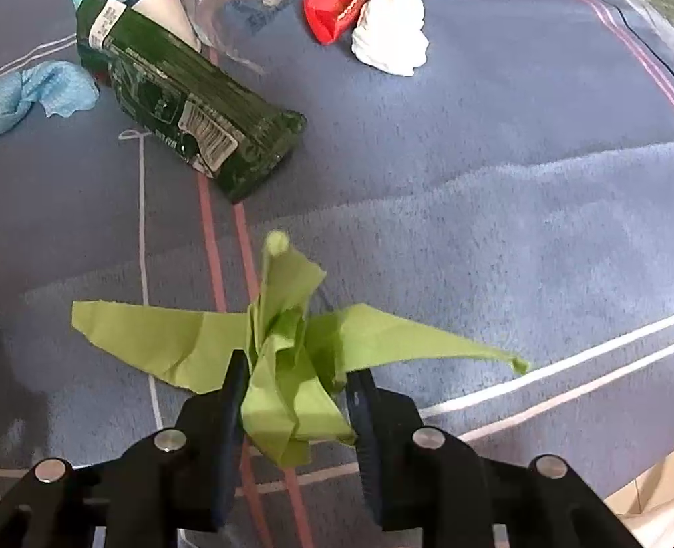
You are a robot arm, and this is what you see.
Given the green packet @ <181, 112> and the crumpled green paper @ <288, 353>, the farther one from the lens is the green packet.
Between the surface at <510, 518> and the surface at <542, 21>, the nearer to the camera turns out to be the surface at <510, 518>.
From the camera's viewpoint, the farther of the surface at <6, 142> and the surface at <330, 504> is the surface at <6, 142>.
